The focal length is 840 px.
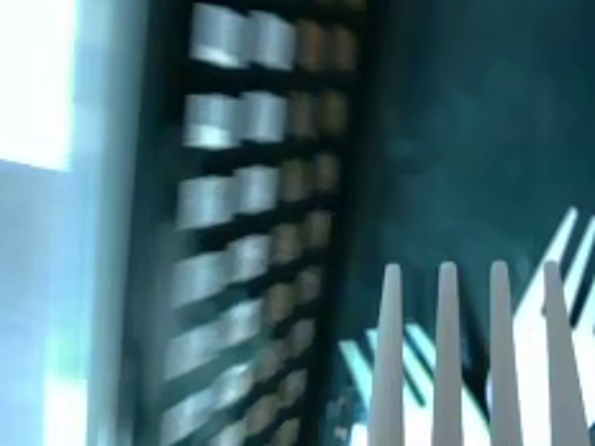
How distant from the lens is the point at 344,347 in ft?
0.658

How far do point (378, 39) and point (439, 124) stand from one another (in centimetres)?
2.2

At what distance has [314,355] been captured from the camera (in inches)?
7.70

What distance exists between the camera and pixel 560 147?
0.177 metres

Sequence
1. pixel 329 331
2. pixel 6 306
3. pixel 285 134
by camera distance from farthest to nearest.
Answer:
pixel 6 306 > pixel 329 331 > pixel 285 134

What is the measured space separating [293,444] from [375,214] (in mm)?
58

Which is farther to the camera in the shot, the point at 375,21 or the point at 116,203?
the point at 375,21

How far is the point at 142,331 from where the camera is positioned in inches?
5.12

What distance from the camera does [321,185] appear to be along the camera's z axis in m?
0.176

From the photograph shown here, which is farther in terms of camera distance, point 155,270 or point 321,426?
point 321,426

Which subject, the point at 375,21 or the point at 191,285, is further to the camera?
the point at 375,21

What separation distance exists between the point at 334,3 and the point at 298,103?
2.1 cm

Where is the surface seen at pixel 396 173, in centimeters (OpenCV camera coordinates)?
(2.3, -1.1, 19.1)

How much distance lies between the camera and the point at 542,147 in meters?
0.179

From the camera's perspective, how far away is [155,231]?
0.418 feet

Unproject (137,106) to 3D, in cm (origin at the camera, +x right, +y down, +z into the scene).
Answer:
(-2.0, -1.5, 12.0)

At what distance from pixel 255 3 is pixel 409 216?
0.231 ft

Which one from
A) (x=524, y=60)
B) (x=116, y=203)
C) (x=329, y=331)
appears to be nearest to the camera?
(x=116, y=203)

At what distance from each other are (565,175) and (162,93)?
0.308ft

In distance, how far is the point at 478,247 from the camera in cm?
18.6

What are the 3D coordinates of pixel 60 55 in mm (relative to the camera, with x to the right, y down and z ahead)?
(-55, -40, 222)

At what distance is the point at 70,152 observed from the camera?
22.6 centimetres

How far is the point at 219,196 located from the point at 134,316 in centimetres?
2.5
